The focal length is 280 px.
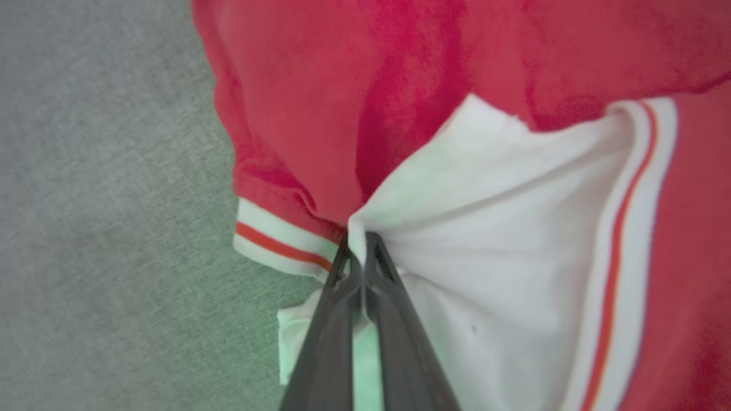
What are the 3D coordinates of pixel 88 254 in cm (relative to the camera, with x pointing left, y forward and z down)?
(10.5, 10.0, 1.4)

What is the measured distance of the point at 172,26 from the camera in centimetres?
8.7

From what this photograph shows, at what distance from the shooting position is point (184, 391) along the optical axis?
10.8cm

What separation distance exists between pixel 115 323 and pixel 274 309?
6.5cm

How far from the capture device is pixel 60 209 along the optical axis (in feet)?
0.32

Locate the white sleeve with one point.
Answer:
[502,245]

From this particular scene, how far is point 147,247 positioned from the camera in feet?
0.32

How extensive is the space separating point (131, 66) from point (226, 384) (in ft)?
0.40

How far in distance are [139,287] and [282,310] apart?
0.180 ft

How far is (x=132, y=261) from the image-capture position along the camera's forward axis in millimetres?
100

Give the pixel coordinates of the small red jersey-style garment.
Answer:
(320, 102)

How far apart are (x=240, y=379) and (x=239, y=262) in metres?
0.05

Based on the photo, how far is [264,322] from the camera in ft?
0.34

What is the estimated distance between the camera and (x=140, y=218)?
0.10m

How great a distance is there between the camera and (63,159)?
0.10 meters

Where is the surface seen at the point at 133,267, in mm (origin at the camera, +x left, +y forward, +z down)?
(86, 100, 18)

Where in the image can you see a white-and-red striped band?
(280, 242)
